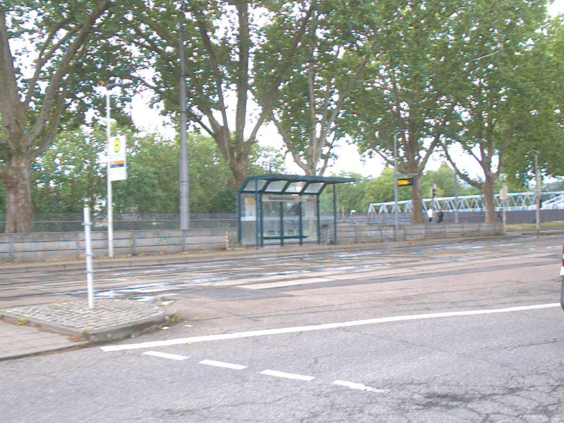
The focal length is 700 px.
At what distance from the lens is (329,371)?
20.7ft

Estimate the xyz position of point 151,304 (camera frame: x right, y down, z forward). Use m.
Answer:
(-1.72, 1.17, 9.15)

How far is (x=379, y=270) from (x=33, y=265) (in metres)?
8.20

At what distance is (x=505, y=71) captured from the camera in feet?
135

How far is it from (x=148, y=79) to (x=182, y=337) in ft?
87.5

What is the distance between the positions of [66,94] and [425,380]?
76.7ft

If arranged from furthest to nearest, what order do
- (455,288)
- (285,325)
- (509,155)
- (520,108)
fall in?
(509,155), (520,108), (455,288), (285,325)

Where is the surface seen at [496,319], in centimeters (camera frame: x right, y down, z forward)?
(283, 136, 929)

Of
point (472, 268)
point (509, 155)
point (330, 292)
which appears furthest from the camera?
point (509, 155)

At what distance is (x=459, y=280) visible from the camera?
44.5 feet

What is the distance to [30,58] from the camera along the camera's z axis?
1098 inches

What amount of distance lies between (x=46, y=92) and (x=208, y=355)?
2200 cm

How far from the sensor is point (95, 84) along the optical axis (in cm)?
2797

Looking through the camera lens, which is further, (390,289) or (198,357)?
(390,289)

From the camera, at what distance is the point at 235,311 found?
9570 millimetres

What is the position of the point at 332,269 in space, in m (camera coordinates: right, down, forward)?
(1.11, 1.24, 15.59)

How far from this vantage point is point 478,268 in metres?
15.7

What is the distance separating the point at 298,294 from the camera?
37.1ft

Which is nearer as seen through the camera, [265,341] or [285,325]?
[265,341]

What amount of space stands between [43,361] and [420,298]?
638 centimetres

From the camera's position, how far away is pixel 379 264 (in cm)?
1718

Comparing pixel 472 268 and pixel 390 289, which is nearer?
pixel 390 289

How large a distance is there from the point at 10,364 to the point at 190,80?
3154 cm
